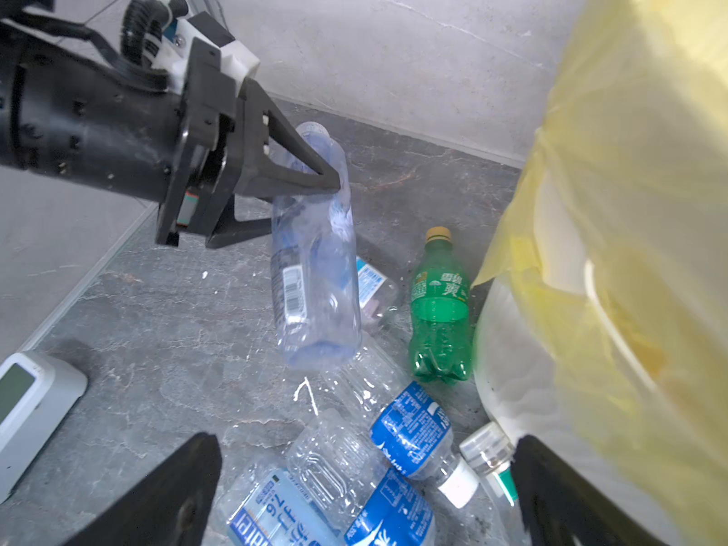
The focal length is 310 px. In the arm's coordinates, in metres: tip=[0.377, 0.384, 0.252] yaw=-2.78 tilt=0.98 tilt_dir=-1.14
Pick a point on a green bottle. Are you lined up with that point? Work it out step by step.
Green bottle: at (441, 342)
Spot straight below the gripper: (386, 452)
Error right in the image ≈ 0.055 m
Error up in the image ≈ 0.084 m
Image right, in the arm's axes = (cos(yaw), sin(yaw)) = (cos(-2.78), sin(-2.78)) = (-0.935, -0.354)
Image up, in the arm's axes = (-sin(yaw), cos(yaw)) = (0.354, -0.935)
Move = error right × image right + error up × image up = 0.055 × (-0.935, -0.354) + 0.084 × (0.354, -0.935) = (-0.022, -0.098) m
Goal = tip + move = (0.377, 0.384) + (-0.022, -0.098) = (0.355, 0.286) m
Distance to move = √((-0.022)² + (-0.098)²) = 0.100 m
Lined up (within 0.02 m)? 0.100 ≥ 0.02, so no
